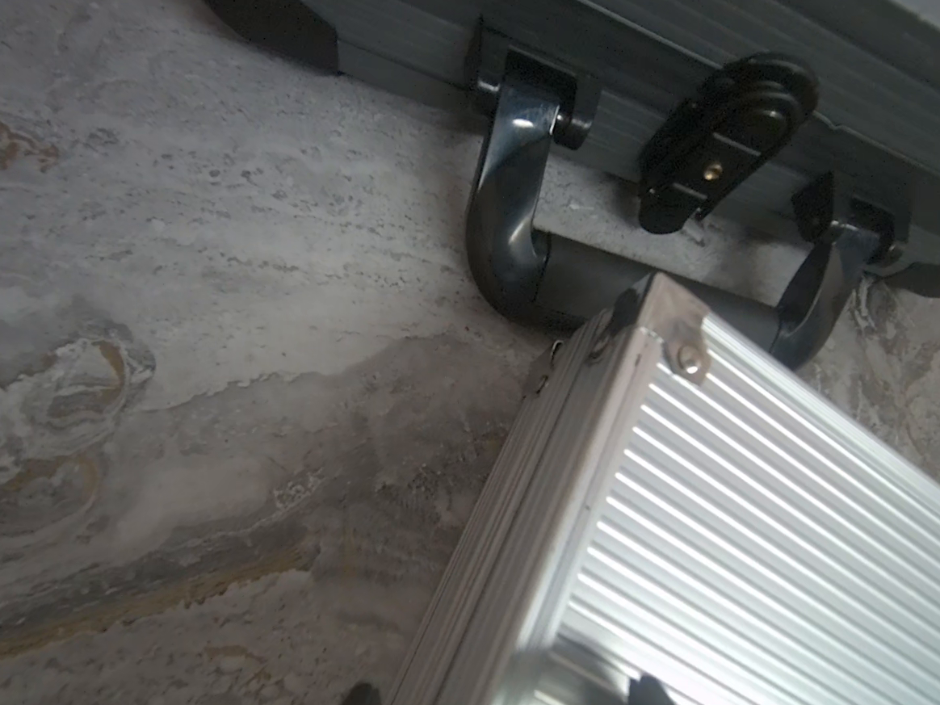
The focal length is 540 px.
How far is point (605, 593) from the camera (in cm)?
9.5
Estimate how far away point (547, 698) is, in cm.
8.9
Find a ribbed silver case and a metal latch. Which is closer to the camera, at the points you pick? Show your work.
Ribbed silver case: pixel (921, 703), depth ≈ 12.0 cm
Metal latch: pixel (727, 128), depth ≈ 15.1 cm
Depths: 12.0 < 15.1
Closer: ribbed silver case
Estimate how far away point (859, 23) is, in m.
0.129
